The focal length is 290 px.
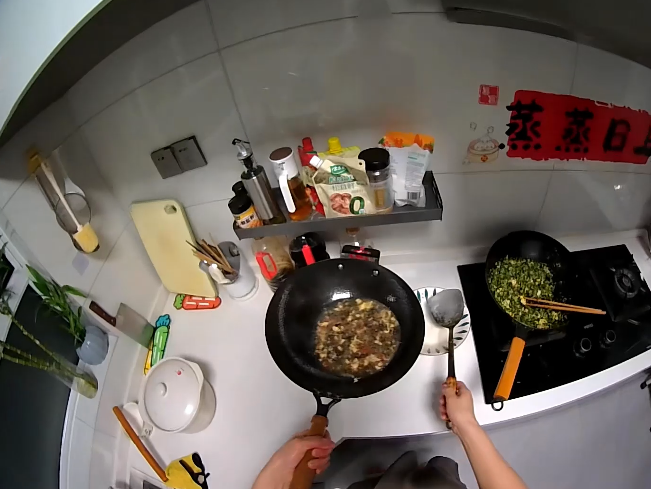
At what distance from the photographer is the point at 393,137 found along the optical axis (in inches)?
22.28

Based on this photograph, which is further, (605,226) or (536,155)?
(605,226)

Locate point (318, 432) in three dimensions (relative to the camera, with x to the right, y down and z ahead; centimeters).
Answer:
(-2.1, 30.7, 41.1)

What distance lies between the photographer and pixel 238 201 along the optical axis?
0.67m

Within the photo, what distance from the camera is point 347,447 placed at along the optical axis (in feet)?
3.37

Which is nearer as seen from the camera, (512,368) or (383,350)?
(512,368)

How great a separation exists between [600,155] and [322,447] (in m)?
0.98

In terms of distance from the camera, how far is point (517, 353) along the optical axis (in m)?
0.48

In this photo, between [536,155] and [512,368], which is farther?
[536,155]

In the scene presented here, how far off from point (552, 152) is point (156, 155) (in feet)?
3.52

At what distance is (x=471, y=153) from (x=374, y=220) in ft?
1.00

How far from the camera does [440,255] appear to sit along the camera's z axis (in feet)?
3.24

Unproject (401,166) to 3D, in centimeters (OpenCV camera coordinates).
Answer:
(15.8, -16.5, 58.9)

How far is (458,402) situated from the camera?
0.46m

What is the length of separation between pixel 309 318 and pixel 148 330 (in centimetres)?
73.7

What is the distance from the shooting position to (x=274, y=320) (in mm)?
577

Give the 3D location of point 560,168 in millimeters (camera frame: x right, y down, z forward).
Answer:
(631, -214, 586)

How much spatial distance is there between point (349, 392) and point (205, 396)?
1.372ft

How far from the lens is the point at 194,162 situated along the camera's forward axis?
692mm

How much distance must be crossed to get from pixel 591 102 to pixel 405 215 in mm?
620

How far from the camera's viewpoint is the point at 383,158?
56.4 centimetres
